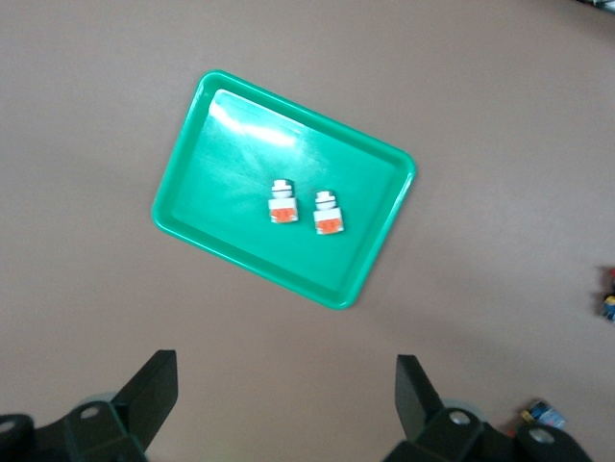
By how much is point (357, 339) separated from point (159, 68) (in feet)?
1.69

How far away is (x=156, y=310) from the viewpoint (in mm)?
613

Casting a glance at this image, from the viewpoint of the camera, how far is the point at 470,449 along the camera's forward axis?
9.3cm

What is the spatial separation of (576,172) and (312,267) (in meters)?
0.41

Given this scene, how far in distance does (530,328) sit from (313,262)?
1.153 ft

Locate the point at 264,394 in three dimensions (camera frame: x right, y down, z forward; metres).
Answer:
(-0.077, 0.266, 0.621)

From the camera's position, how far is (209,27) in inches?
21.33

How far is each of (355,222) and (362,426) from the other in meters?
0.34

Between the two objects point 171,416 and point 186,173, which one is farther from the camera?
point 171,416

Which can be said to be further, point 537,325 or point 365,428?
point 365,428

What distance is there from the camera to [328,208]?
540 millimetres

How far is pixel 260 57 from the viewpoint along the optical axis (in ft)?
1.78

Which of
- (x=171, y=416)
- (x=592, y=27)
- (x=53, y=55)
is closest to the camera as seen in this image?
(x=592, y=27)

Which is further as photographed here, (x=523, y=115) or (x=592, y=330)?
(x=592, y=330)

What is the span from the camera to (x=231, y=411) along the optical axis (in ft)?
2.07

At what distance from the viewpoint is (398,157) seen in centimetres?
52.6

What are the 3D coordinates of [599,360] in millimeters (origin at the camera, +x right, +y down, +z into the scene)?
(447, 194, 572)

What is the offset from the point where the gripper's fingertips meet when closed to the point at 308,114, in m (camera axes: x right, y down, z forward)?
(0.008, -0.234, 0.363)

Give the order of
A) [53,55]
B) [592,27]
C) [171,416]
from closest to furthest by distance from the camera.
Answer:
1. [592,27]
2. [53,55]
3. [171,416]

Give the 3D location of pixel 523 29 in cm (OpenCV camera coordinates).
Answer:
(29.4, -28.4, 51.1)

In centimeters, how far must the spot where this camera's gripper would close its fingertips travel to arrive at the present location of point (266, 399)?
50.9

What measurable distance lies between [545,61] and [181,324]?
675 mm

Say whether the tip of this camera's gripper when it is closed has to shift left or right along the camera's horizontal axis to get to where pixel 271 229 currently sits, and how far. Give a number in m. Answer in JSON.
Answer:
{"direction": "left", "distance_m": 0.050}

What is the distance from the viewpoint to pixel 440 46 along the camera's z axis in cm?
52.2

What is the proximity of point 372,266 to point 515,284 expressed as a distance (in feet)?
0.72

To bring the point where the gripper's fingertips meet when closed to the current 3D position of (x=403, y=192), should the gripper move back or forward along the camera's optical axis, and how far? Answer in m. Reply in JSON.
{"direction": "forward", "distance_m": 0.367}

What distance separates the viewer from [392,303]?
58.2cm
